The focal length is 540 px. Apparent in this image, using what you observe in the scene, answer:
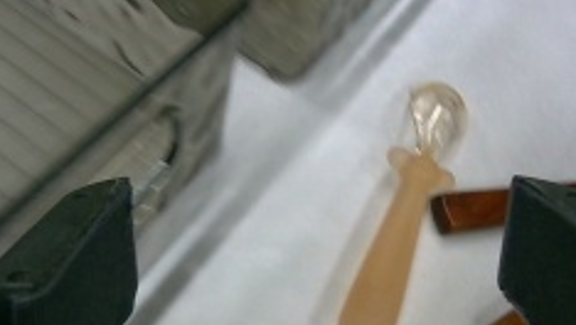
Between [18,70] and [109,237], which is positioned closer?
[109,237]

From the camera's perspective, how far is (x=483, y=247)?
8.20 inches

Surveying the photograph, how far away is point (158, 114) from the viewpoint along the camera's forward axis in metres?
0.14

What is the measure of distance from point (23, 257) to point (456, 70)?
8.80 inches

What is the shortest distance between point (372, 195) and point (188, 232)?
0.07m

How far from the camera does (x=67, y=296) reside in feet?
0.23

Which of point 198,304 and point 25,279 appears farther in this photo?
point 198,304

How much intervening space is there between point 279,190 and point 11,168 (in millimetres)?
97

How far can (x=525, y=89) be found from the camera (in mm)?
255

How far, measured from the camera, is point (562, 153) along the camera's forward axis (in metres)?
0.24

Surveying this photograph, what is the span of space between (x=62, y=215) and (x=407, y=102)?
0.18 meters

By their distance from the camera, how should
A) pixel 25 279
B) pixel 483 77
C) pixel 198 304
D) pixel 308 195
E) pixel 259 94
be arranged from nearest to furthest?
pixel 25 279, pixel 198 304, pixel 308 195, pixel 259 94, pixel 483 77

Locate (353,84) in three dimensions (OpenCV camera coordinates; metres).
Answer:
(0.029, -0.034, 0.238)

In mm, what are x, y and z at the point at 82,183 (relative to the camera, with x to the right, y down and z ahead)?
(-47, 5, 121)

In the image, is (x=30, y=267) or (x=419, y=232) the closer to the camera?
(x=30, y=267)

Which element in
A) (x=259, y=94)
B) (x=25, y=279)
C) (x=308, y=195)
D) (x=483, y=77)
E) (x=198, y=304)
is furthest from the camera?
(x=483, y=77)

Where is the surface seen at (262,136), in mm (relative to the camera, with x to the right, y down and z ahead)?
(-11, -10, 216)

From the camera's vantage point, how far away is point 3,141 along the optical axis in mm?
192

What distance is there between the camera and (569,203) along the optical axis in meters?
0.09

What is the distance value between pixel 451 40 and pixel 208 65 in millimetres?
160

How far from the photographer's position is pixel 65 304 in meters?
0.07

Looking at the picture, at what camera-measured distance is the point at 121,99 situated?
0.21 metres

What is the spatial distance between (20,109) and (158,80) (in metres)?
0.10
